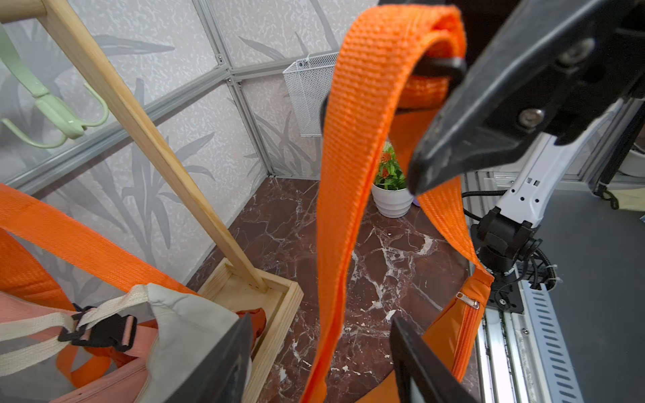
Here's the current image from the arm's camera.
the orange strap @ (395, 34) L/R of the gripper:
right
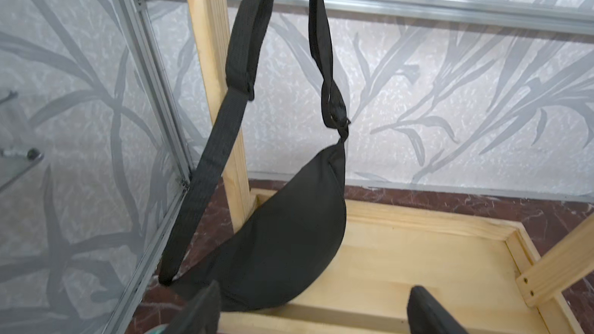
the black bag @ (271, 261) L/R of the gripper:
left
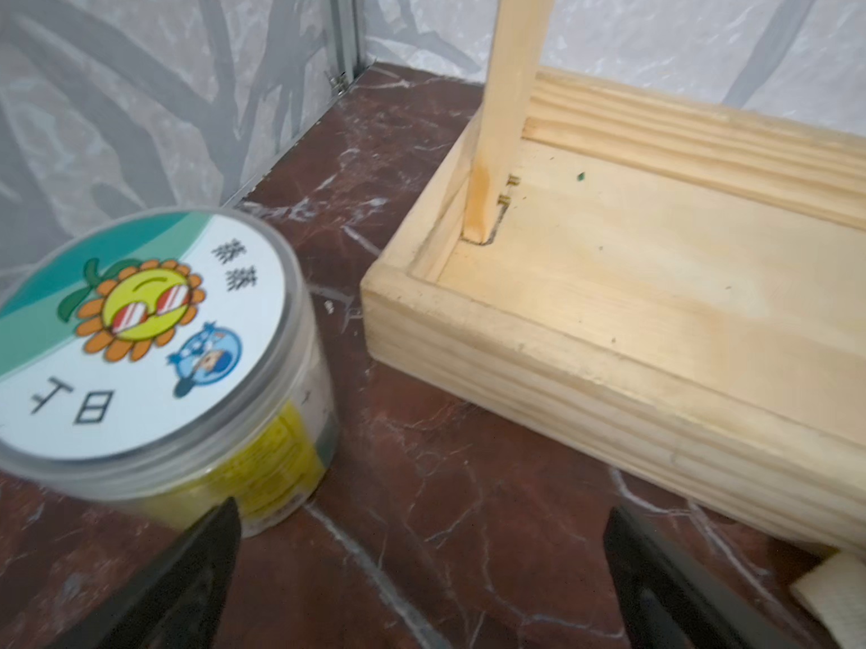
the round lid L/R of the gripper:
left
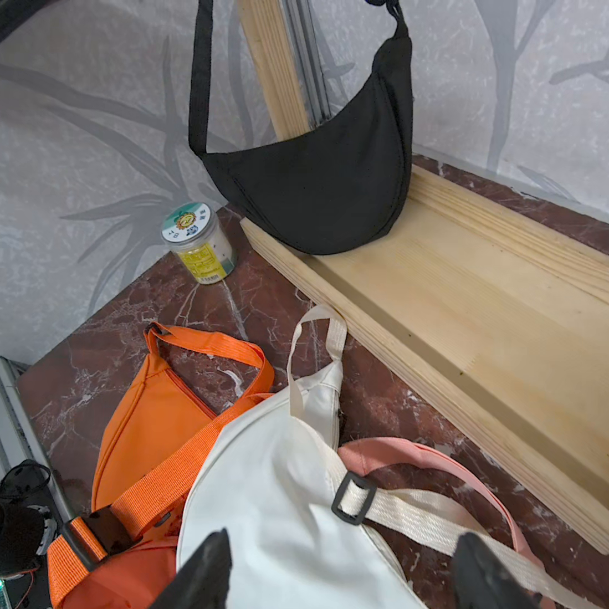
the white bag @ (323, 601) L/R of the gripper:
left
